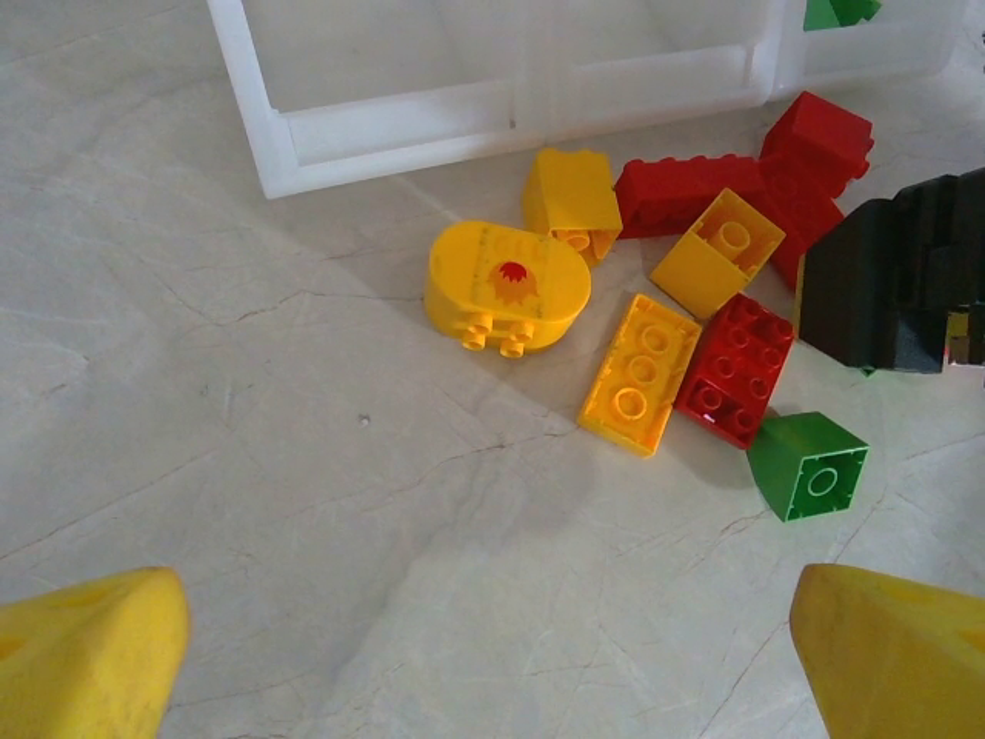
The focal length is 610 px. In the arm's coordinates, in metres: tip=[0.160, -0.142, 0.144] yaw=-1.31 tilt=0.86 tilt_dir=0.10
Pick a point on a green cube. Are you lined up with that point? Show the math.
Green cube: at (805, 461)
Spot straight below the gripper: (416, 612)
Gap right in the image ~ 0.146 m
Gap up in the image ~ 0.053 m
Image right, in the arm's axes = (cos(yaw), sin(yaw)) = (cos(-1.31), sin(-1.31)) = (0.258, -0.966)
Image up, in the arm's axes = (-sin(yaw), cos(yaw)) = (0.966, 0.258)
Move = gap right * image right + gap up * image up = 0.146 * (0.258, -0.966) + 0.053 * (0.966, 0.258) = (0.089, -0.127) m
Goal = tip + move = (0.160, -0.142) + (0.089, -0.127) = (0.249, -0.269) m
Length of the move = sqrt(0.089**2 + (-0.127)**2) = 0.155 m
Lined up (within 0.02 m)? 0.155 >= 0.02, so no
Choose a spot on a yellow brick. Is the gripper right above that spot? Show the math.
Yellow brick: at (627, 407)
Spot straight below the gripper: (416, 612)
Gap right in the image ~ 0.080 m
Gap up in the image ~ 0.076 m
Image right, in the arm's axes = (cos(yaw), sin(yaw)) = (cos(-1.31), sin(-1.31)) = (0.258, -0.966)
Image up, in the arm's axes = (-sin(yaw), cos(yaw)) = (0.966, 0.258)
Move = gap right * image right + gap up * image up = 0.080 * (0.258, -0.966) + 0.076 * (0.966, 0.258) = (0.094, -0.058) m
Goal = tip + move = (0.160, -0.142) + (0.094, -0.058) = (0.254, -0.200) m
Length of the move = sqrt(0.094**2 + (-0.058)**2) = 0.110 m
Lined up (within 0.02 m)? 0.110 >= 0.02, so no
